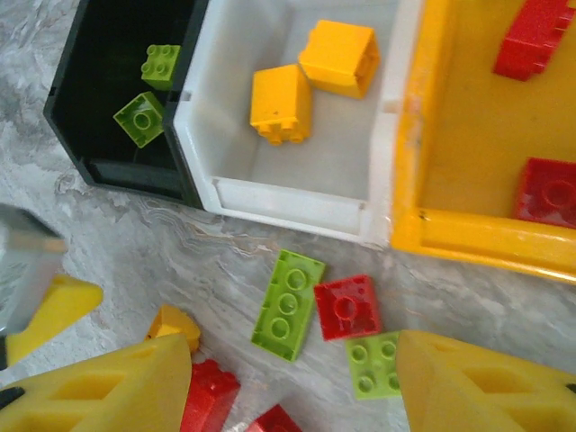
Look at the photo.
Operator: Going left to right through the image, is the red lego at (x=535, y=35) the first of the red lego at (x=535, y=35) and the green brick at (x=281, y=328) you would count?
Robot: No.
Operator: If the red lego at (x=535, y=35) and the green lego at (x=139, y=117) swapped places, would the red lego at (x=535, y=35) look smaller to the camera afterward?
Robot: Yes.
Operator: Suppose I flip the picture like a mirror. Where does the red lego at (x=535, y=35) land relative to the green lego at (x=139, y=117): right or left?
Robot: Left.
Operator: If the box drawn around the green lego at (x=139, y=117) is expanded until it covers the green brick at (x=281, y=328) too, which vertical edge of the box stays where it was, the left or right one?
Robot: Left.
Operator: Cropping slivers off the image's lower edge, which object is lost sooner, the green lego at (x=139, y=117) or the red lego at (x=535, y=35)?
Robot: The green lego.
